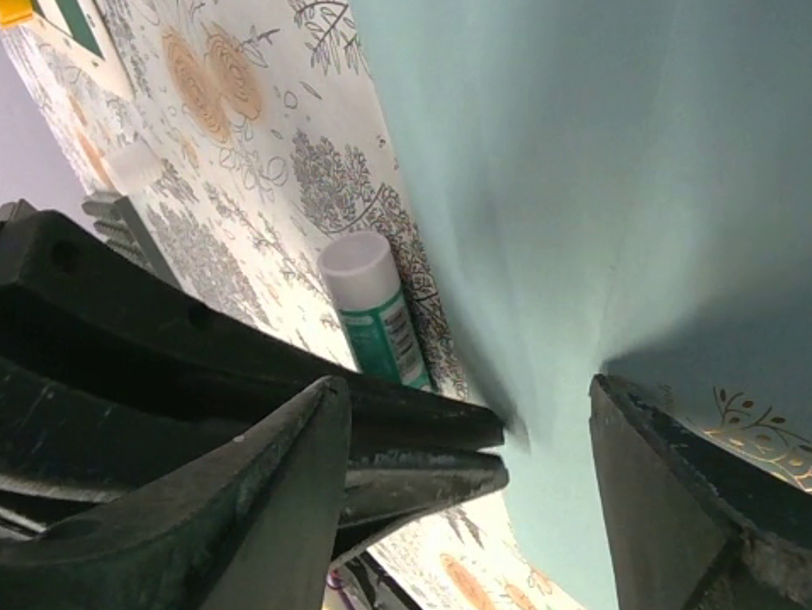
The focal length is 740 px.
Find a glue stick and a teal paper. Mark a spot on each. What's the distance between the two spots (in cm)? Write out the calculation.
Glue stick: at (359, 271), depth ≈ 18.2 cm
Teal paper: at (659, 50), depth ≈ 9.7 cm
Difference in the image plane ≈ 5.9 cm
Depth difference = 18.2 − 9.7 = 8.5 cm
Straight-line distance = √(difference in the image plane² + depth difference²) = √(5.9² + 8.5²) = 10.3 cm
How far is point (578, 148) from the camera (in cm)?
12.0
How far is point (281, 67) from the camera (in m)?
0.188
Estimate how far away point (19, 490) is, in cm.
12.9
